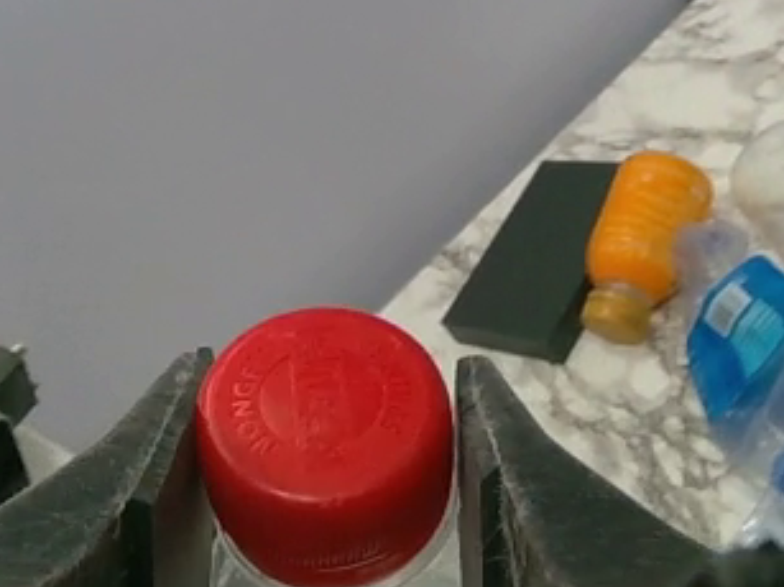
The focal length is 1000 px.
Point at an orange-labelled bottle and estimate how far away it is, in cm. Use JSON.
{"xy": [662, 192], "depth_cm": 62.5}
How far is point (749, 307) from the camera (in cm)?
53.4
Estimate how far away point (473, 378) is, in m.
0.130
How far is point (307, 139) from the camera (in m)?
0.787
